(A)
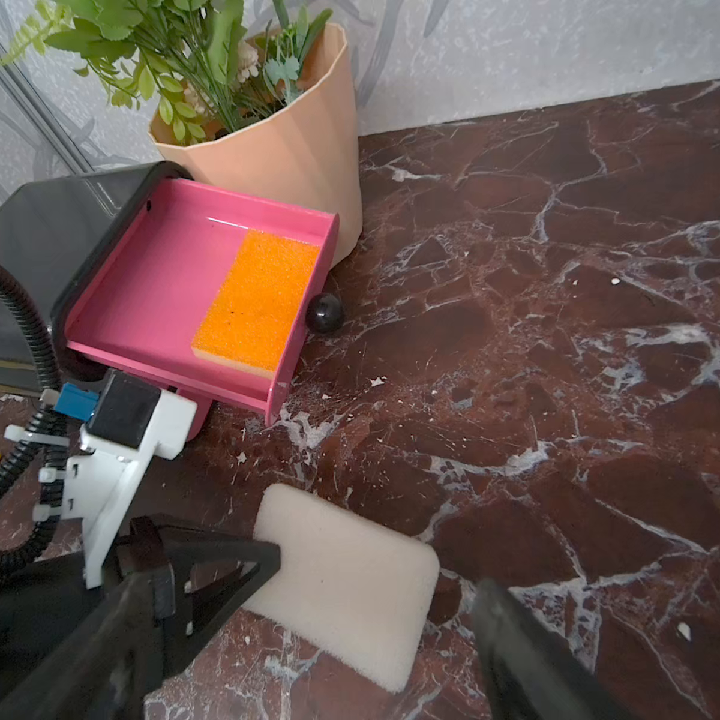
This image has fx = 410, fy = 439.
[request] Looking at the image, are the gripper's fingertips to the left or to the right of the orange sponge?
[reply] right
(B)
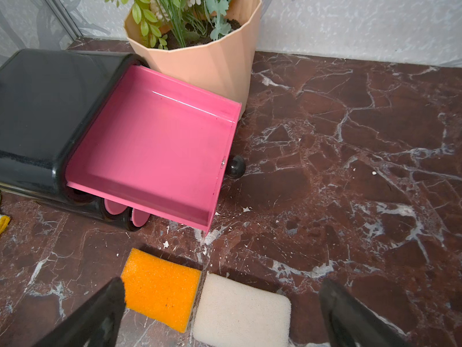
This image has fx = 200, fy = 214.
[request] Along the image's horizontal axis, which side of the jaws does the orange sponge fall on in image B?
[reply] left
